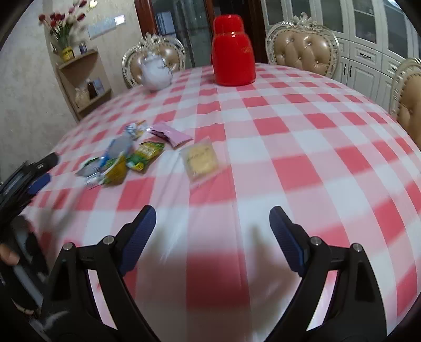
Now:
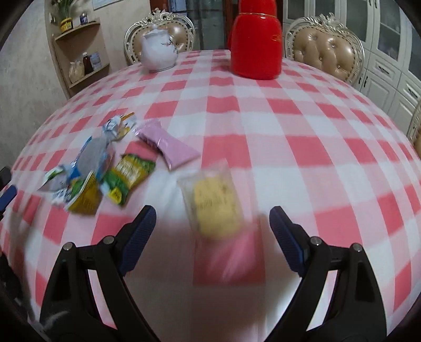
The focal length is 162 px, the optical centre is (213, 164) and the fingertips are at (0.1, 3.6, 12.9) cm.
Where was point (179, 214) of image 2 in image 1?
[180, 170]
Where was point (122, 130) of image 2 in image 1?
[138, 133]
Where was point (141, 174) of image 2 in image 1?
[155, 150]
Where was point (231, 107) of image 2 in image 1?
[214, 108]
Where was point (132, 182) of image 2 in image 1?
[150, 155]
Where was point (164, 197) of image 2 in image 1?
[169, 165]
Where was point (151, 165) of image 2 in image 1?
[162, 145]
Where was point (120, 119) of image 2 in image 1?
[136, 124]
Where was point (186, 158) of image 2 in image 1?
[184, 139]
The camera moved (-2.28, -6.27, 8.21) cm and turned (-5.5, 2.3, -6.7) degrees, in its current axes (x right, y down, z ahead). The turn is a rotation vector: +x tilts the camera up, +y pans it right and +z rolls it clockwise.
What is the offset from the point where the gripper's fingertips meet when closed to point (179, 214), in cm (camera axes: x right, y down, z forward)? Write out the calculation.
In image 1: (180, 170)
Lens distortion: small
With the camera's turn undone = (180, 170) rotated by (5.5, -2.3, 6.7) degrees = (174, 150)
Disparity in y = 150 - 214 = -64 px
Pixels from centre = 150 - 164 = -14 px
Depth = (focal length * move down - pixels from centre * move ahead) / disparity = (162 * (-6.27) - (-14) * 8.21) / (-64) = (-1015.74 - (-114.94)) / (-64) = -900.8 / (-64) = 14.1 cm
Right of the camera: about -3.1 cm
Down from the camera: about 4.6 cm
From the fingertips = (right, down, depth) - fingertips = (-3.1, 4.6, 14.1) - (0.1, 3.6, 12.9) = (-3.2, 1.0, 1.2) cm
Between the fingers? maybe
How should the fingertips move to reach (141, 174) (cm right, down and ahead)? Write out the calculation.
In image 1: (155, 150)
Lens distortion: small
With the camera's turn undone = (155, 150) rotated by (5.5, -2.3, 6.7) degrees = (150, 127)
Disparity in y = 127 - 174 = -47 px
Pixels from centre = 127 - 164 = -37 px
Depth = (focal length * move down - pixels from centre * move ahead) / disparity = (162 * (-6.27) - (-37) * 8.21) / (-47) = (-1015.74 - (-303.77)) / (-47) = -711.97 / (-47) = 15.1 cm
Right of the camera: about -7.3 cm
Down from the camera: about 1.0 cm
From the fingertips = (right, down, depth) - fingertips = (-7.3, 1.0, 15.1) - (0.1, 3.6, 12.9) = (-7.4, -2.6, 2.2) cm
Between the fingers? no
